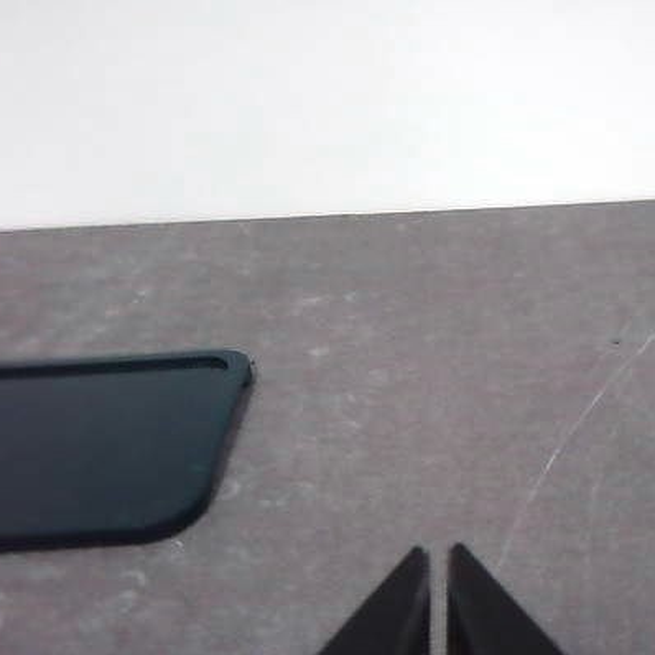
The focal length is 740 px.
What is the depth value of the black tray at (53, 455)?

Roughly 37.2 centimeters

The black tray at (53, 455) sits on which side of the fingers, left or right?

Left

